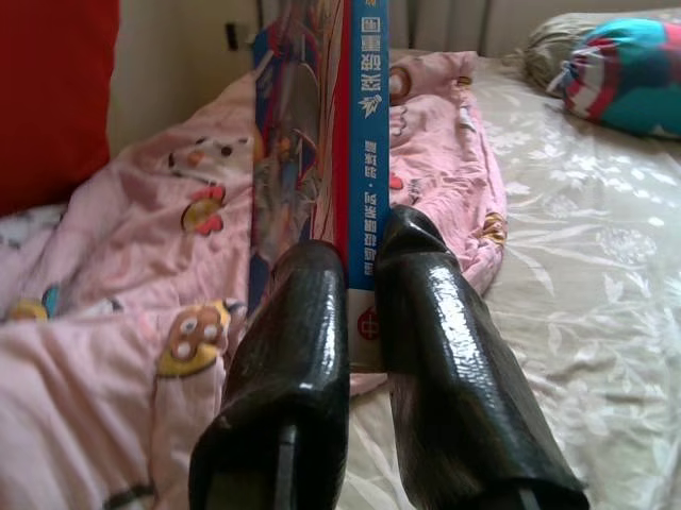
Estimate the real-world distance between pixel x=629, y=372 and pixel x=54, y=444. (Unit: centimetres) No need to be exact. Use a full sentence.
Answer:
Pixel x=54, y=444 lies at a distance from pixel x=629, y=372 of about 54 centimetres.
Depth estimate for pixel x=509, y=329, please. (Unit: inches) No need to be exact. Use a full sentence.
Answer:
Seen from the camera, pixel x=509, y=329 lies at a depth of 20 inches.
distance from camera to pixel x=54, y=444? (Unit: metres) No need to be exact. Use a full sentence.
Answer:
The z-distance from the camera to pixel x=54, y=444 is 0.28 metres.
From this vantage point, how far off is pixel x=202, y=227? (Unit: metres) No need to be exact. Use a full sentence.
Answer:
Pixel x=202, y=227 has a depth from the camera of 0.59 metres.
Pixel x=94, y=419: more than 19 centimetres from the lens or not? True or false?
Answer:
true
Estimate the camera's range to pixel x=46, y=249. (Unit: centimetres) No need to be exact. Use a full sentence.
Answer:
From the viewpoint of this photo, pixel x=46, y=249 is 51 centimetres away.
